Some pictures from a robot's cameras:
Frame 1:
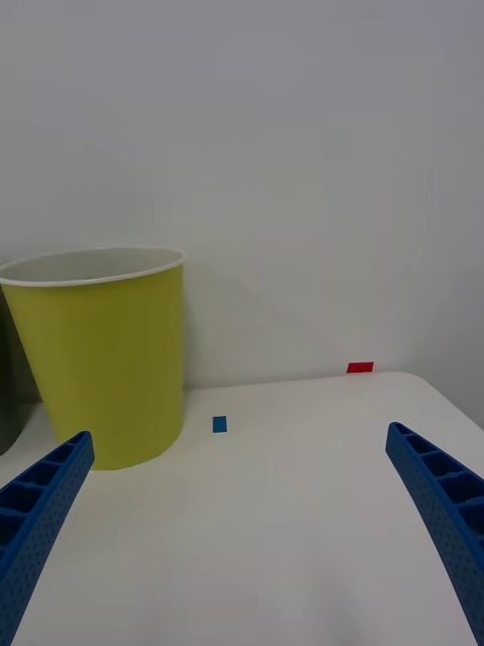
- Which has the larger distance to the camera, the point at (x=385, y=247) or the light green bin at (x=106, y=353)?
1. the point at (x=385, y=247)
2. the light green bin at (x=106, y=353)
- 1
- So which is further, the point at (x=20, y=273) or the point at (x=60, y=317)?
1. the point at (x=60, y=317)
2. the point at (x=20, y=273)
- 2
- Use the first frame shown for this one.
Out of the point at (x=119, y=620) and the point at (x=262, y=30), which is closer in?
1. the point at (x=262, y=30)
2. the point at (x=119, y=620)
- 2
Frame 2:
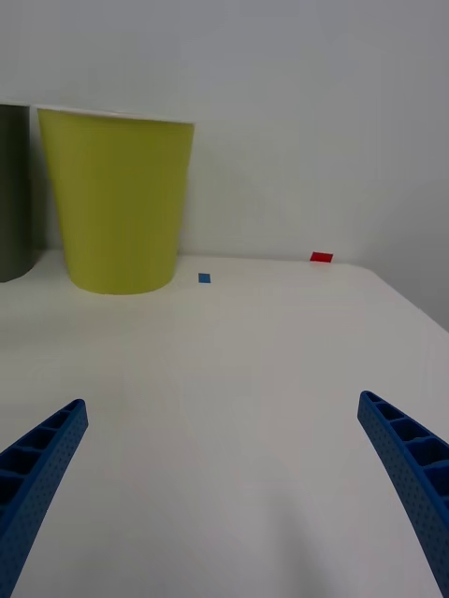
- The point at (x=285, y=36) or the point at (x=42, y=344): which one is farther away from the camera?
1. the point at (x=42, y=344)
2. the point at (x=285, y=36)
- 2
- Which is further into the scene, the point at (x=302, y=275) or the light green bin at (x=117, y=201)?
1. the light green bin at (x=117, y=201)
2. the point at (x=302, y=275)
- 2
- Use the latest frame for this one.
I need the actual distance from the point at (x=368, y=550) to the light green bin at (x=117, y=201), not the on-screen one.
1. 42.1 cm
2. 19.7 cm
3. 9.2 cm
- 1
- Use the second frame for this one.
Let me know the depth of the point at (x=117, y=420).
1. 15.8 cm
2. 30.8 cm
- 2
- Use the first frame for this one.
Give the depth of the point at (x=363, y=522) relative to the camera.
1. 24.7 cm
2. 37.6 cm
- 2
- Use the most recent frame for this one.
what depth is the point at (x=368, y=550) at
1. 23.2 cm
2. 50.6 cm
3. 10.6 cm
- 1
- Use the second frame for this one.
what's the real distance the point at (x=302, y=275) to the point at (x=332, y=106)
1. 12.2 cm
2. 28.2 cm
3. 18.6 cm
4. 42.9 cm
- 2
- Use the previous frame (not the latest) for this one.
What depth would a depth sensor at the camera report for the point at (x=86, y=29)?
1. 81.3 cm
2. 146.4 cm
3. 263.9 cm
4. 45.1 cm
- 4
